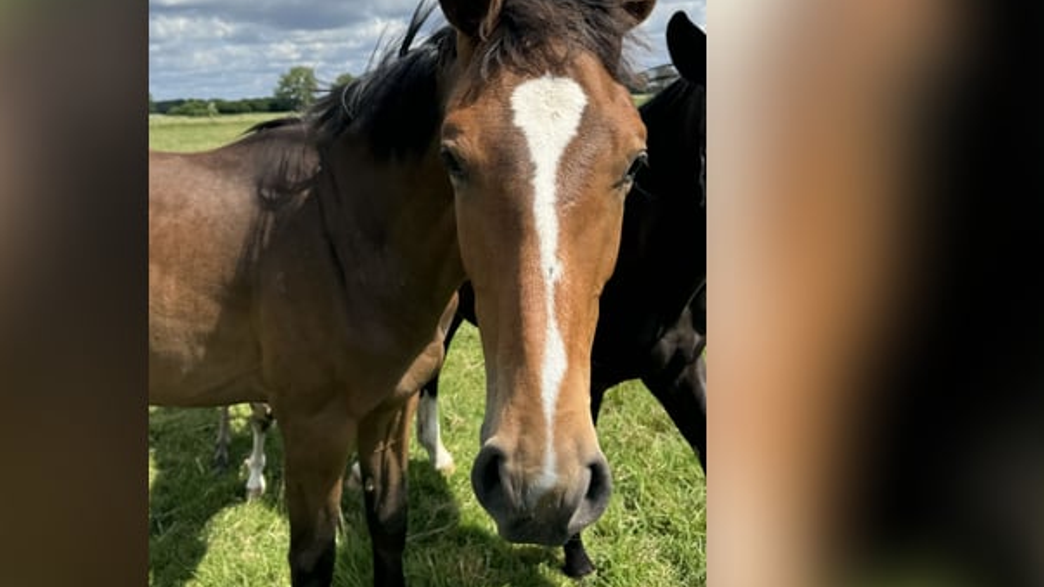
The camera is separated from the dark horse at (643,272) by 2.11 metres.
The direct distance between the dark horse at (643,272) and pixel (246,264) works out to 0.99 metres.
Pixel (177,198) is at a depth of 2.01 metres.
